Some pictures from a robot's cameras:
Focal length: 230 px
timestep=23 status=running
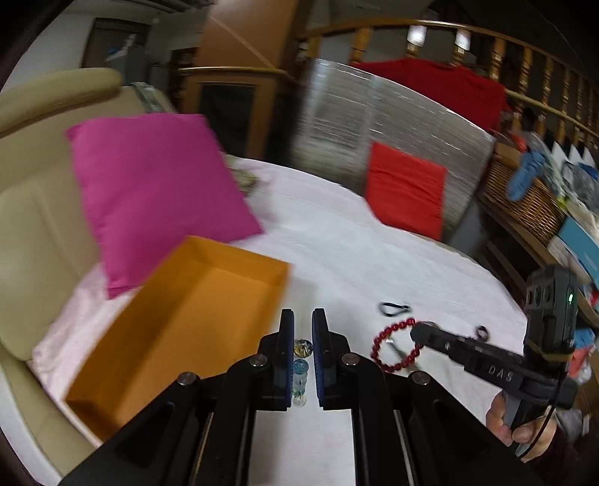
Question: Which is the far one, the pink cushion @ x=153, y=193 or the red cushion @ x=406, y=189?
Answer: the red cushion

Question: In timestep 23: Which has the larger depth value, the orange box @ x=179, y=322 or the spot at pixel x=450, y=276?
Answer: the spot at pixel x=450, y=276

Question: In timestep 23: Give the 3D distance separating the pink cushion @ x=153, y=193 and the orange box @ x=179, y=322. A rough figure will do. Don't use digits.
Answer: twenty-two centimetres

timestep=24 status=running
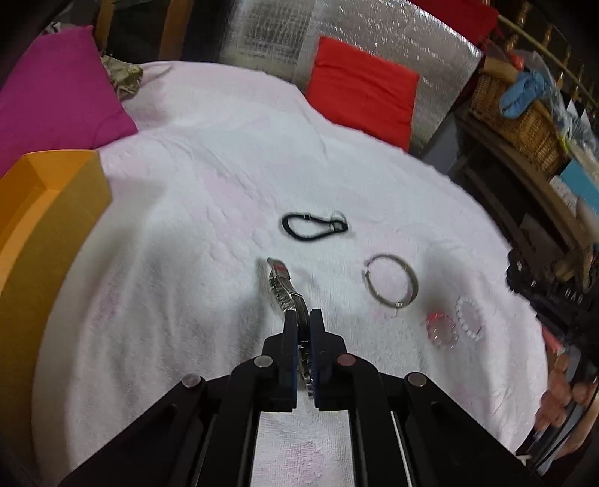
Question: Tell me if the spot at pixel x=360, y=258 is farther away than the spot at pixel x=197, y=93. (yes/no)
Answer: no

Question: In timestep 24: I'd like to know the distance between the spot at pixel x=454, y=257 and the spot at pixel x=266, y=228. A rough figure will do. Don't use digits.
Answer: twenty-eight centimetres

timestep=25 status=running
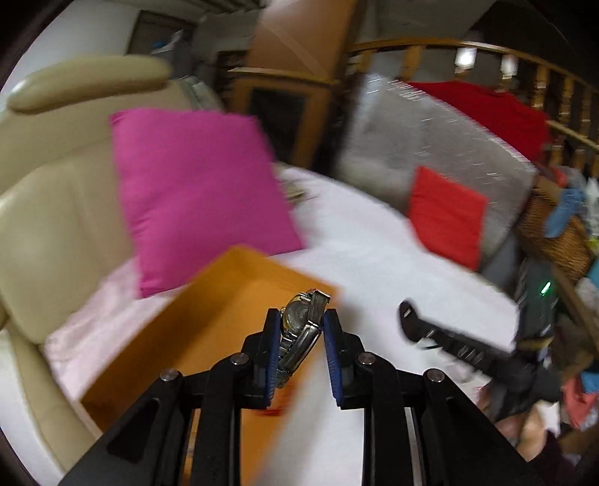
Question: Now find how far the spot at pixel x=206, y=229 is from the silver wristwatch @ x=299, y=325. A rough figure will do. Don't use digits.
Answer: twenty-nine centimetres

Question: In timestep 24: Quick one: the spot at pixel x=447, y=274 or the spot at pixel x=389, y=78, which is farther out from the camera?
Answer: the spot at pixel x=389, y=78

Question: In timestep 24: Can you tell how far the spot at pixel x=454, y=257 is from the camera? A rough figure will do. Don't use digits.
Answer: twenty-nine centimetres

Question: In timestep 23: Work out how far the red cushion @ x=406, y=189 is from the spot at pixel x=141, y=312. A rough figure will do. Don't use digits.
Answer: one hundred centimetres

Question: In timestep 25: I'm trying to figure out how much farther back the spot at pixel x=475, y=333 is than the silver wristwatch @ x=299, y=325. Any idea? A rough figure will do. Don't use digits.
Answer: thirty centimetres

